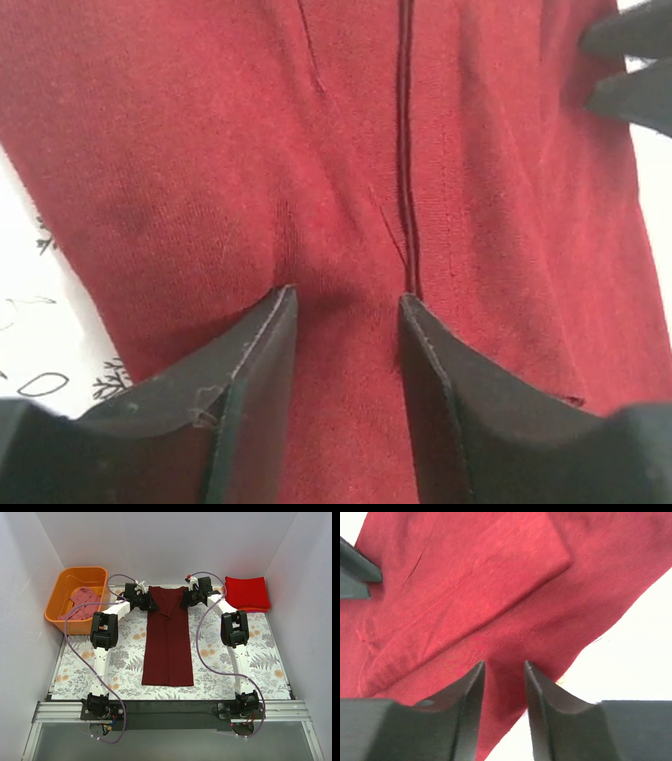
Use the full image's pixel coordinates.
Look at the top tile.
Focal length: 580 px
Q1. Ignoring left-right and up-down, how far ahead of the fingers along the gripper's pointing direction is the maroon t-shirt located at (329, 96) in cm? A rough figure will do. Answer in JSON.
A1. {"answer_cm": 4}

